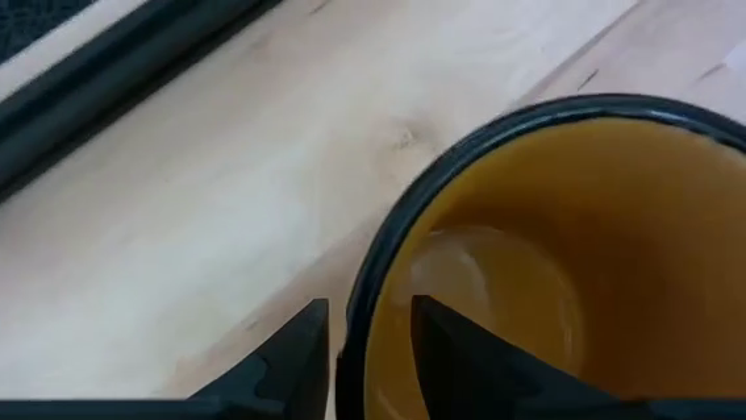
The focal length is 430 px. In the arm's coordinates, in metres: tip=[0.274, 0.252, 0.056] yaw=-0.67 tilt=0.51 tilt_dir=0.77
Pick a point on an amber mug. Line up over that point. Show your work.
Amber mug: at (566, 228)
Going straight down, the gripper lands at: (368, 315)
Gap right in the image: about 0.064 m
Gap up in the image: about 0.025 m
Image right, in the arm's axes = (cos(yaw), sin(yaw)) = (cos(-0.67), sin(-0.67)) = (0.784, -0.621)
Image up, in the arm's axes = (-sin(yaw), cos(yaw)) = (0.621, 0.784)
Move = gap right * image right + gap up * image up = 0.064 * (0.784, -0.621) + 0.025 * (0.621, 0.784) = (0.066, -0.020) m
Target = tip + move = (0.274, 0.252) + (0.066, -0.020) = (0.340, 0.232) m
Distance to move = sqrt(0.066^2 + (-0.020)^2) = 0.069 m
Lined up already (within 0.02 m)? 0.069 >= 0.02, so no
